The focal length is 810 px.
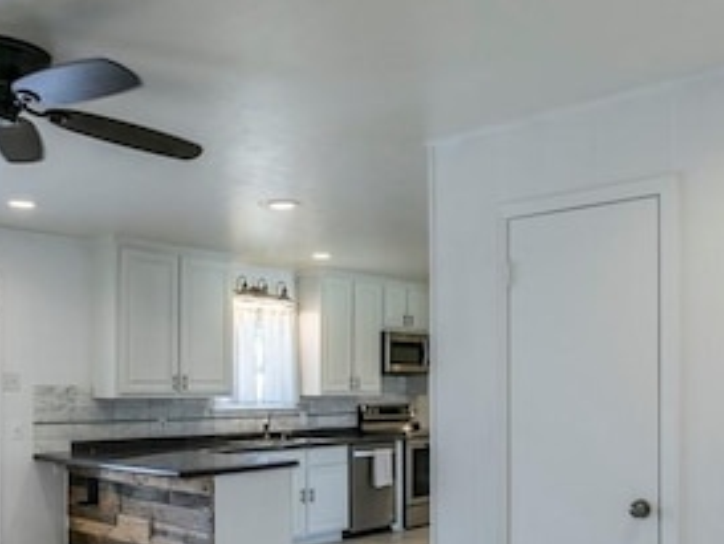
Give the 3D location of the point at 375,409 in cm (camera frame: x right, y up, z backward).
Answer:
(14, -142, -806)

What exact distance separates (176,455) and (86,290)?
4.80 ft

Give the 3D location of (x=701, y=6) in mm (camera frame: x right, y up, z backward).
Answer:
(959, 737, -2359)

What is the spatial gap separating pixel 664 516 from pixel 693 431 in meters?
0.32

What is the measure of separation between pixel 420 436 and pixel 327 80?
5.31 meters

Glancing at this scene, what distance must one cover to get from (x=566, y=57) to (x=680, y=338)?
105cm

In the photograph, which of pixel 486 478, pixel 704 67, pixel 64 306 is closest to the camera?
pixel 704 67

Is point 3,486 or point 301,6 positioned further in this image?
point 3,486

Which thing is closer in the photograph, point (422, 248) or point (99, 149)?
point (99, 149)

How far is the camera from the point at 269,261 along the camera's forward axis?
23.2 feet

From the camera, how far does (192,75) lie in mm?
2881

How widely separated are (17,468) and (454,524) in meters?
3.50

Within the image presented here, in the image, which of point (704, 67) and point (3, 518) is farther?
point (3, 518)

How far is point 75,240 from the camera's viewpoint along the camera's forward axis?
605cm

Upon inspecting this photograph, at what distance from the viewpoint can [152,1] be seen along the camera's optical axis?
234 cm

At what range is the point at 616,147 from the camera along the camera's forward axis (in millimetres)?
3108

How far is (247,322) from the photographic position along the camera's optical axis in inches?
284

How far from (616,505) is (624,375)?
19.1 inches

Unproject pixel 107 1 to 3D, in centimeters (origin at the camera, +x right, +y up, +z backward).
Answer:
(-71, 74, -233)

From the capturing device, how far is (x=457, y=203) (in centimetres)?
359

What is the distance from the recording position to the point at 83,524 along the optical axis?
18.3 ft

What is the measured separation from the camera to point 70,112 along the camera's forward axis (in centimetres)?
260

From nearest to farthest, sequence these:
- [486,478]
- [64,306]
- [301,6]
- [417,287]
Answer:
[301,6] < [486,478] < [64,306] < [417,287]
